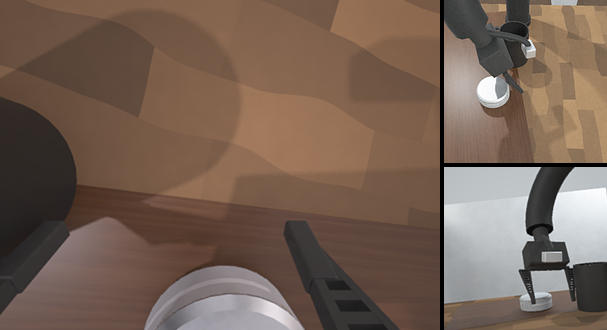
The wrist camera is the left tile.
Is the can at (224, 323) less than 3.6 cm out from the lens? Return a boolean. False
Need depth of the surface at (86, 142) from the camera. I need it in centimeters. 11.3 cm
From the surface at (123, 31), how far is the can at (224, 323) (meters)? 0.150 m
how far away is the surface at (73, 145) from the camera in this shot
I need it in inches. 4.4 in
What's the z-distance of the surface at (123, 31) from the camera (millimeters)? 116 mm
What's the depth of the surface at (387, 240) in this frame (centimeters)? 13.4 cm
